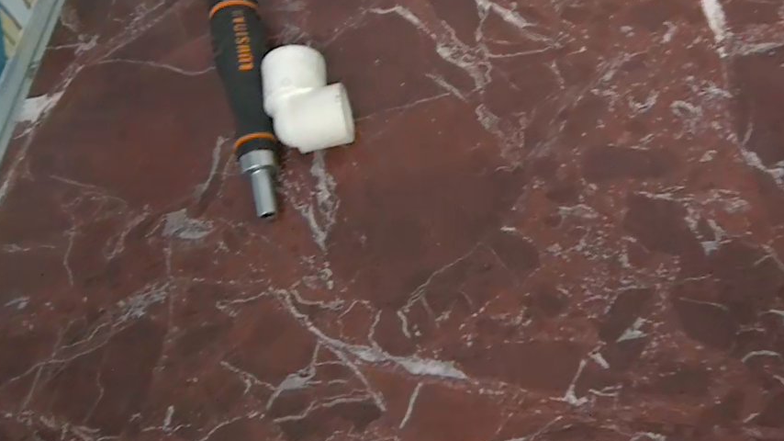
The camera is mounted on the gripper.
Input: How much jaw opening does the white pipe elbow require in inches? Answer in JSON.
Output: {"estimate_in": 1.9}
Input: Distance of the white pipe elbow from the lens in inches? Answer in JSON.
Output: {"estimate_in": 14.1}
